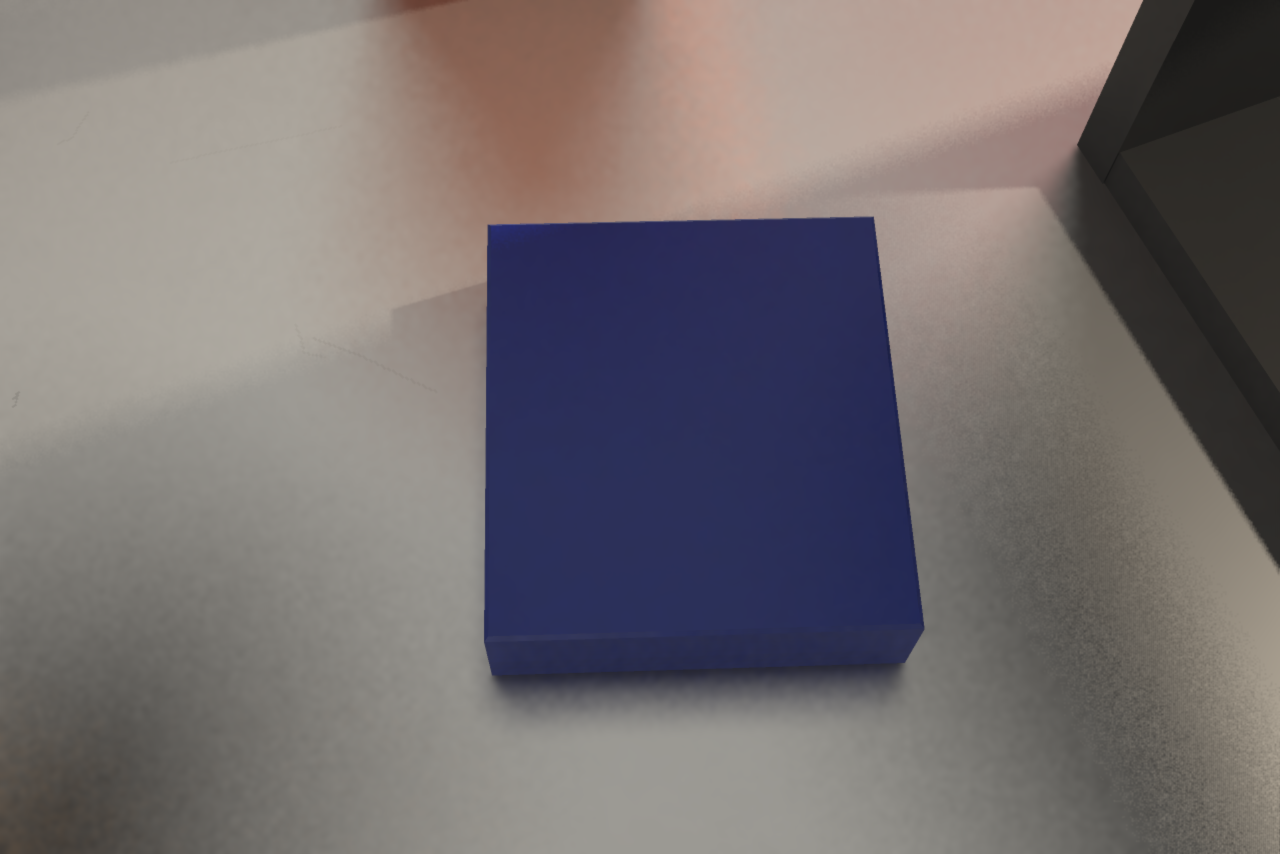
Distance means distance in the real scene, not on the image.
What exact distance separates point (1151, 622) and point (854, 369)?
0.076 metres

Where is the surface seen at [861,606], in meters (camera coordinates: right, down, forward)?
(0.040, 0.032, 0.274)

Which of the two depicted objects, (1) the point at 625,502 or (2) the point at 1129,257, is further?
(2) the point at 1129,257

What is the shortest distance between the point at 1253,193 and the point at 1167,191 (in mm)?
19

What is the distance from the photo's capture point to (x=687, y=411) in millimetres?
290

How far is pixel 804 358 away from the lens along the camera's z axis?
0.296 m

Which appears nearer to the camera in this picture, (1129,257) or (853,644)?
(853,644)

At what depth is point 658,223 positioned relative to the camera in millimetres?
309

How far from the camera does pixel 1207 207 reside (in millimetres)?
325

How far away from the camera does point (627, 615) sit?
27.2 cm

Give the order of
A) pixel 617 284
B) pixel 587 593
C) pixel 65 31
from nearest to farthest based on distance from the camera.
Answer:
pixel 587 593 → pixel 617 284 → pixel 65 31

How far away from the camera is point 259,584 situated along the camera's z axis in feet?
0.973

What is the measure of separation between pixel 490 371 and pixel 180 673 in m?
0.082

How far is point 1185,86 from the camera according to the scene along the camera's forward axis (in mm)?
317

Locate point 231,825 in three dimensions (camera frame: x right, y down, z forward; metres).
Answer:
(-0.074, 0.072, 0.277)

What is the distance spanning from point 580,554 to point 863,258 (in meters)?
0.085

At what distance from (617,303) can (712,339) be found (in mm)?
20

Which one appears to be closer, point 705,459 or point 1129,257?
point 705,459

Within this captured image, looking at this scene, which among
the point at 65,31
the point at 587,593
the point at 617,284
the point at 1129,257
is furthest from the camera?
the point at 65,31

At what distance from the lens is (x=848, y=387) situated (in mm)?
293

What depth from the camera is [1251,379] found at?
0.314 meters

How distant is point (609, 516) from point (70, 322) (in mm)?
127

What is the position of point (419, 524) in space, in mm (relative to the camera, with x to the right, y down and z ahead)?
(-44, 19, 303)
